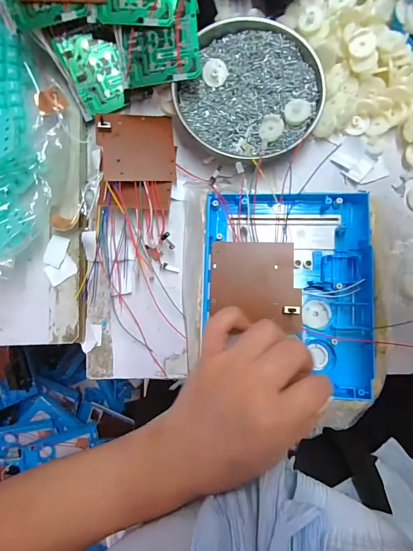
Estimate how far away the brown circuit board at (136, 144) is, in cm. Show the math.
Endpoints: (97, 143), (174, 143)
Real size ~ 7.3 cm
Size in pixels = 174 - 97 = 77 px
Focal length ~ 330 px
Distance = focal length * real size / size in pixels = 330 * 7.3 / 77 = 31.3 cm
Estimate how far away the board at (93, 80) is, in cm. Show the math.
Endpoints: (76, 34), (116, 111)
Real size ~ 8.4 cm
Size in pixels = sqrt((116 - 76)**2 + (111 - 34)**2) = 87 px
Distance = focal length * real size / size in pixels = 330 * 8.4 / 87 = 31.9 cm
